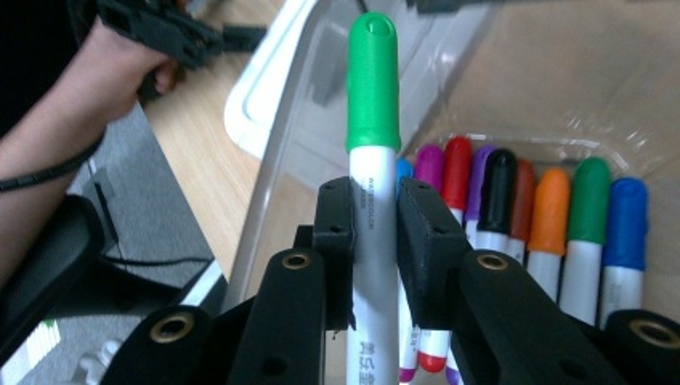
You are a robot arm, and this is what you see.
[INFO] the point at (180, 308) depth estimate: 6 cm
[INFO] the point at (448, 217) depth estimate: 8 cm
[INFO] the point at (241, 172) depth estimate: 30 cm
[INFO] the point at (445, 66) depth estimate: 25 cm
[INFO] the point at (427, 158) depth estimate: 21 cm
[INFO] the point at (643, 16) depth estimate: 21 cm
